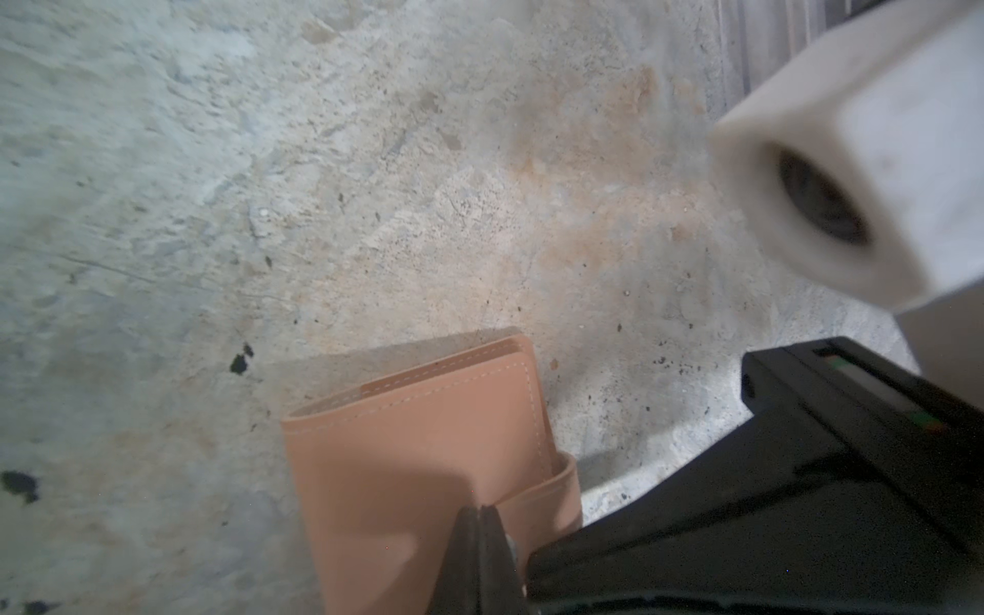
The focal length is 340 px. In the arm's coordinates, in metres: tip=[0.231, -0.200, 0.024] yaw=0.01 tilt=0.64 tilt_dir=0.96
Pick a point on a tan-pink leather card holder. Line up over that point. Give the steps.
Tan-pink leather card holder: at (432, 441)
Spot straight below the gripper: (453, 498)
Offset right in the image ≈ -0.011 m
Offset up in the image ≈ 0.021 m
Image right, in the arm's axes = (cos(yaw), sin(yaw)) = (cos(0.01), sin(0.01)) = (1.000, 0.010)
Image up, in the arm's axes = (-sin(yaw), cos(yaw)) = (-0.010, 1.000)
Move = offset right * image right + offset up * image up = -0.011 * (1.000, 0.010) + 0.021 * (-0.010, 1.000) = (-0.011, 0.021) m
Target = tip + move = (0.231, -0.200) + (-0.011, 0.021) = (0.220, -0.179) m
Distance to move = sqrt((-0.011)^2 + 0.021^2) = 0.024 m
Lined up already (within 0.02 m)? 0.024 >= 0.02, so no
